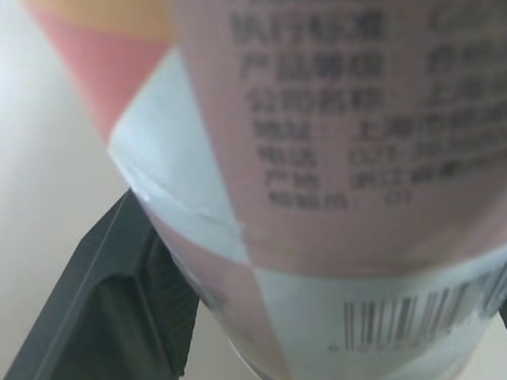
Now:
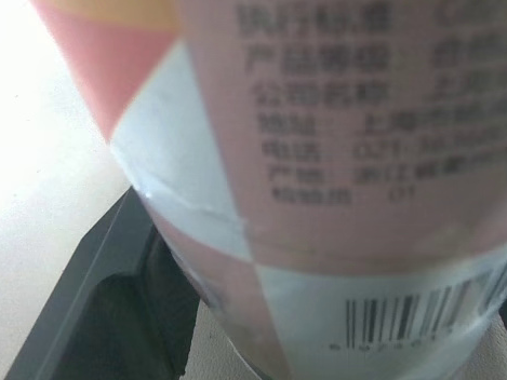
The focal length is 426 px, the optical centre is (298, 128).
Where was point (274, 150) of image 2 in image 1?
moved
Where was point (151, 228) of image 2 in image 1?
on the gripper
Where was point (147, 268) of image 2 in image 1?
on the gripper
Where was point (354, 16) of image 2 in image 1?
moved
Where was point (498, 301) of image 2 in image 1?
on the gripper
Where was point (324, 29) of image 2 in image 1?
moved
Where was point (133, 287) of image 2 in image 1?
on the gripper
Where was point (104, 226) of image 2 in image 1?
on the gripper
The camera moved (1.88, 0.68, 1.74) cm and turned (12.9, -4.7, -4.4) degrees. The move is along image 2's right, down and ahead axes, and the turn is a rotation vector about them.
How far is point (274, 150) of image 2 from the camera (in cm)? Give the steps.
In image 1: it moved, so can't triangulate
Depth ≈ 4.4 cm
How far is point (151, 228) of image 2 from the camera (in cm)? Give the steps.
In image 1: it moves with the camera, so can't triangulate
Depth ≈ 6.3 cm
